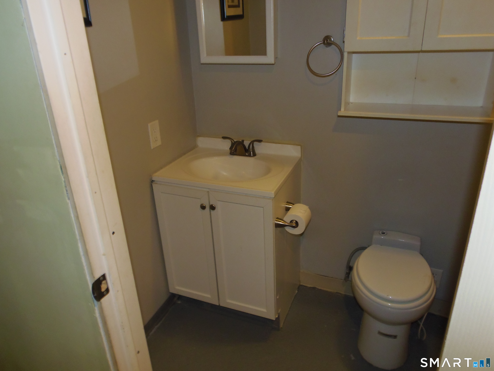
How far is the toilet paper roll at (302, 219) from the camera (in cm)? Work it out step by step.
Opposite edges: (297, 203), (297, 234)
Real span ~ 14.0 cm
Apparent span = 234 - 203 = 31 px
Focal length ~ 340 px
Distance from the camera = focal length * real span / apparent span = 340 * 14.0 / 31 = 153.5 cm
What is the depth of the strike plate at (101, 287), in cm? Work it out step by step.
Opposite edges: (100, 276), (100, 300)
Real span ~ 5.7 cm
Apparent span = 300 - 276 = 24 px
Distance from the camera = focal length * real span / apparent span = 340 * 5.7 / 24 = 80.8 cm
